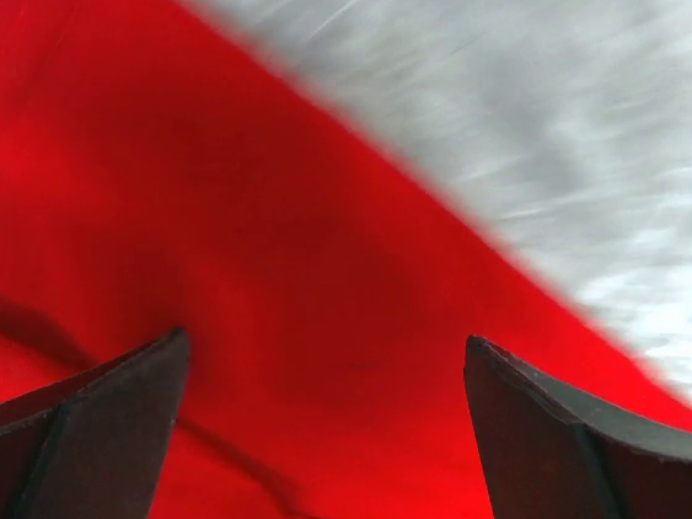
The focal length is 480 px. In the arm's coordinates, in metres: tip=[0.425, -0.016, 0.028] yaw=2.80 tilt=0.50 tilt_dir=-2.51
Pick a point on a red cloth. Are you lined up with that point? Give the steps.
Red cloth: at (146, 186)
Where the gripper would land: (315, 324)
Gap right in the image ≈ -0.044 m
Gap up in the image ≈ 0.050 m
Image right, in the arm's axes = (cos(yaw), sin(yaw)) = (cos(2.80), sin(2.80)) = (-0.942, 0.335)
Image up, in the arm's axes = (-sin(yaw), cos(yaw)) = (-0.335, -0.942)
Move = gap right * image right + gap up * image up = -0.044 * (-0.942, 0.335) + 0.050 * (-0.335, -0.942) = (0.025, -0.062) m
Target = tip + move = (0.425, -0.016) + (0.025, -0.062) = (0.450, -0.078) m
Distance to move = sqrt(0.025^2 + (-0.062)^2) = 0.067 m
Lined up (within 0.02 m)? 0.067 >= 0.02, so no
